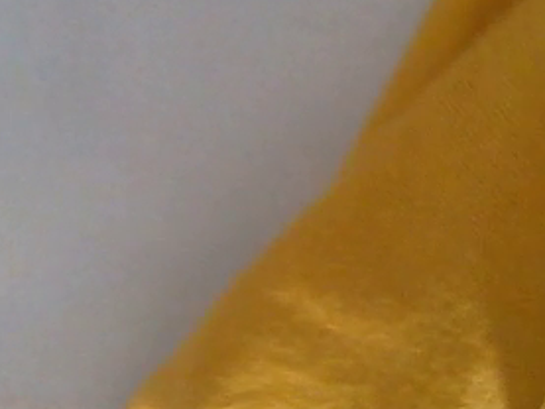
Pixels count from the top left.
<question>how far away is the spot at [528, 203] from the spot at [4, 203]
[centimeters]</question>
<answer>Roughly 9.2 centimeters.</answer>
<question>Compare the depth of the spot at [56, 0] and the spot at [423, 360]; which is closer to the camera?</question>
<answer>The spot at [423, 360].</answer>
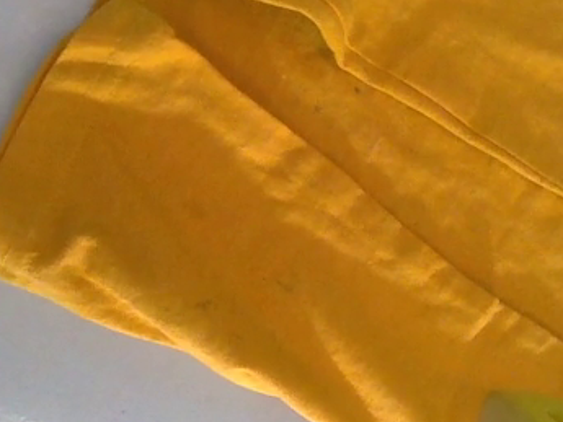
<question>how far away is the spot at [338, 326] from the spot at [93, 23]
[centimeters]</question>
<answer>Roughly 14.4 centimeters.</answer>
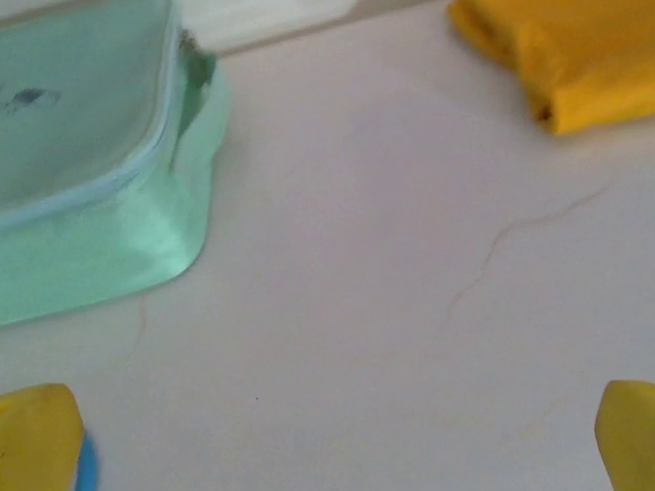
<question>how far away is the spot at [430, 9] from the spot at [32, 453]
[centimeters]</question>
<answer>Roughly 49.6 centimeters.</answer>
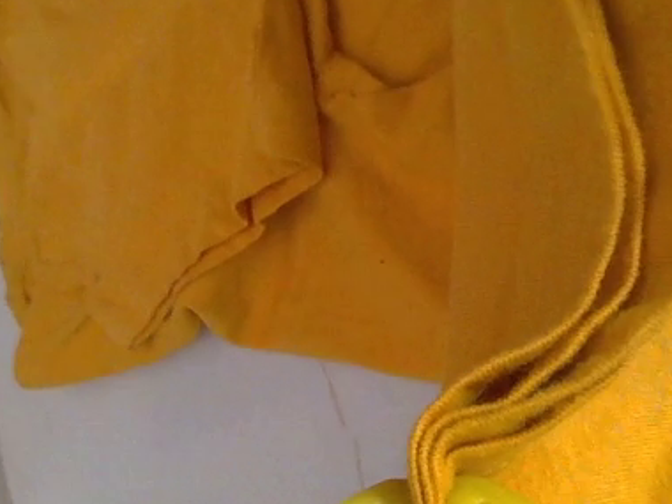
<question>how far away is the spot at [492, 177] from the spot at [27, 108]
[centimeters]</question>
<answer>Roughly 26.1 centimeters.</answer>
